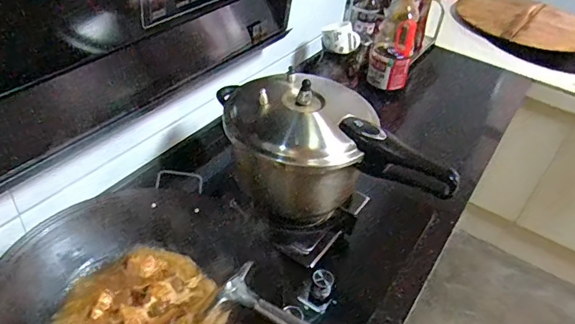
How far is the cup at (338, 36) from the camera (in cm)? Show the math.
Edge pixels: (321, 38), (360, 38)
Real size ≈ 10.5 cm
Size in pixels = 360 - 321 = 39 px
Focal length ≈ 460 px
Depth = focal length × real size / size in pixels = 460 × 10.5 / 39 = 123.8 cm
